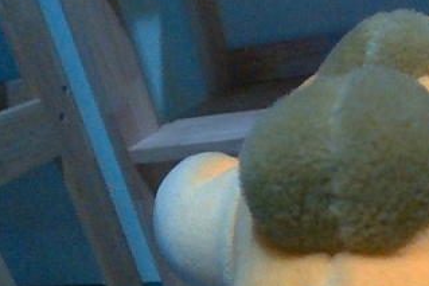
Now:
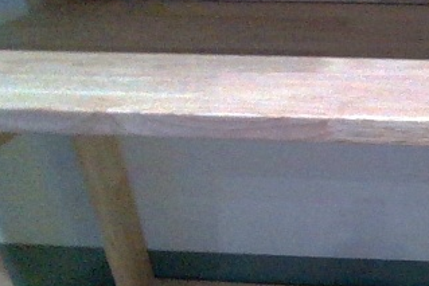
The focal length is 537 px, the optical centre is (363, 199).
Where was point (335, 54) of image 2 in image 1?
hidden
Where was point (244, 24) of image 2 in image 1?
hidden
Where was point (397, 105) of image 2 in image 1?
out of view
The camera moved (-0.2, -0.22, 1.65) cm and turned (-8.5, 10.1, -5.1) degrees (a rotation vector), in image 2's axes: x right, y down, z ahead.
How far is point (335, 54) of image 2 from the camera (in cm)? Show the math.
Match in image 1: hidden, so can't triangulate
Estimated depth ~ 41.3 cm
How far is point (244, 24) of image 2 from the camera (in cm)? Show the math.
Match in image 1: hidden, so can't triangulate
Estimated depth ~ 48.2 cm
